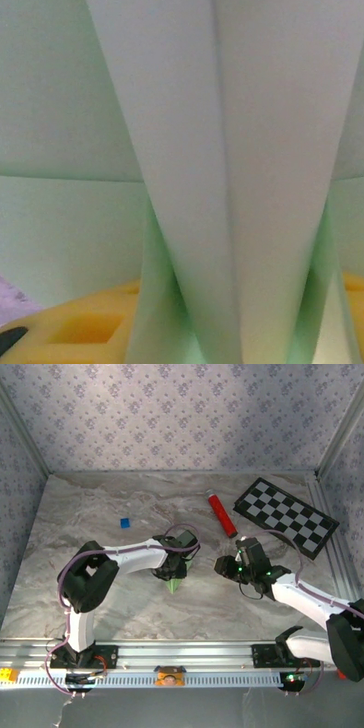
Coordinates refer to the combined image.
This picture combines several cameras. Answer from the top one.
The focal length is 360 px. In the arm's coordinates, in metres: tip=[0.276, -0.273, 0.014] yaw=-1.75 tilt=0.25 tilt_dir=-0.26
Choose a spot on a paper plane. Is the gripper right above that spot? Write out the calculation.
Paper plane: pixel (241, 143)
Going straight down, the gripper lands at: (241, 288)
Error right in the picture ≈ 0.000 m
Error up in the picture ≈ 0.042 m
Picture right, in the arm's axes = (cos(yaw), sin(yaw)) = (cos(-1.75), sin(-1.75)) = (-0.178, -0.984)
Picture up, in the arm's axes = (-sin(yaw), cos(yaw)) = (0.984, -0.178)
Move = error right * picture right + error up * picture up = 0.000 * (-0.178, -0.984) + 0.042 * (0.984, -0.178) = (0.041, -0.007) m
Target = tip + move = (0.276, -0.273) + (0.041, -0.007) = (0.317, -0.280) m
Distance to move = sqrt(0.041^2 + (-0.007)^2) = 0.042 m
Lined up (within 0.02 m)? 0.042 >= 0.02, so no
